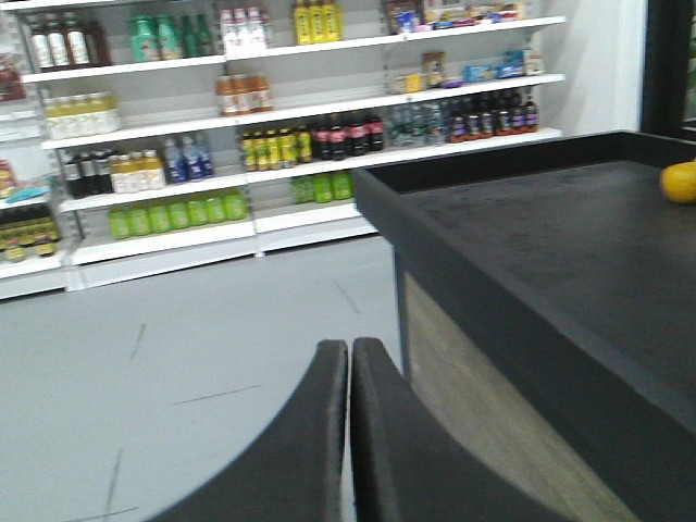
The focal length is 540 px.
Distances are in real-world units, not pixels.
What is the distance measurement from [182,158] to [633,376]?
2624 mm

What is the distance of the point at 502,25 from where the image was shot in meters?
2.805

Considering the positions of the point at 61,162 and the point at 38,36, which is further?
the point at 61,162

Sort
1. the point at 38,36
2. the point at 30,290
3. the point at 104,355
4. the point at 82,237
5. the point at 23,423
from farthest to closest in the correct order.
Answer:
the point at 82,237
the point at 30,290
the point at 38,36
the point at 104,355
the point at 23,423

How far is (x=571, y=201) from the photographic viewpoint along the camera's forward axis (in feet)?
3.593

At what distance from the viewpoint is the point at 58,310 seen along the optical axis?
2.480 meters

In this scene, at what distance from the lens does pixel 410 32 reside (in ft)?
9.237

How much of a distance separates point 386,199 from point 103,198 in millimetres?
2097

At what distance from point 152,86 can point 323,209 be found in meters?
1.097

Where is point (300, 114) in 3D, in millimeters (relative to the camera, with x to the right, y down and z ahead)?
(-232, -675, 2784)

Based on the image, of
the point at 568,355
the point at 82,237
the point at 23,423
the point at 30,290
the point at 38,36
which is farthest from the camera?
the point at 82,237

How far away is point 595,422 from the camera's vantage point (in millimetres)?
483

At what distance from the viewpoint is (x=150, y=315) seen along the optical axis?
2.327 m

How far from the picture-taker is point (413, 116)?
305.4cm

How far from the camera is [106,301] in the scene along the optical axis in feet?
8.262

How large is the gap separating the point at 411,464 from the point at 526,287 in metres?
0.566

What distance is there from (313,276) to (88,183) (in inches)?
48.27

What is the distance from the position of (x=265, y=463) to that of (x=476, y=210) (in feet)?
3.494

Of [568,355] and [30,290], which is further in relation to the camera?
[30,290]

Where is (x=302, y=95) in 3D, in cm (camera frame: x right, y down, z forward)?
(-23.9, -84.3, 302.5)

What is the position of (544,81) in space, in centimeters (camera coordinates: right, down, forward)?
(110.2, -91.3, 300.2)

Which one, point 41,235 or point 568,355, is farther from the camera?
point 41,235

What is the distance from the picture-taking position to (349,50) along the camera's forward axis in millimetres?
3002
